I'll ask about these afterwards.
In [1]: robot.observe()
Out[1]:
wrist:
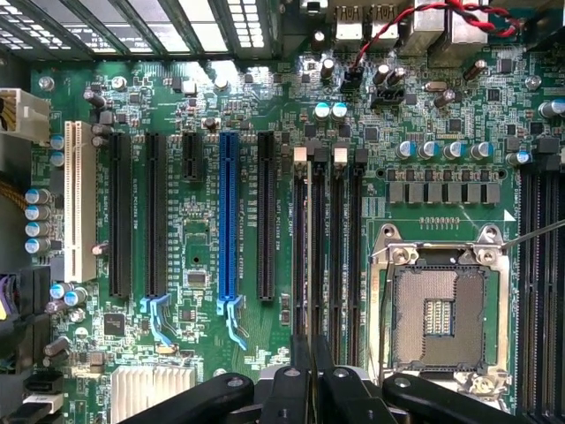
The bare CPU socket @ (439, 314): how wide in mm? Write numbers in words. forty-nine millimetres
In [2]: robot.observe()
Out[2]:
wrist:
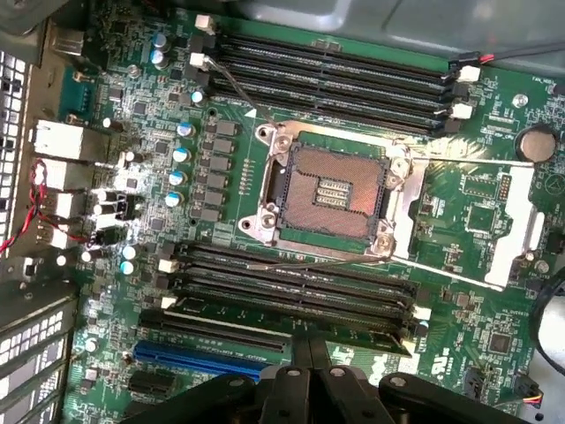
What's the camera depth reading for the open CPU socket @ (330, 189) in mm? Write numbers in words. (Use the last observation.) two hundred ten millimetres
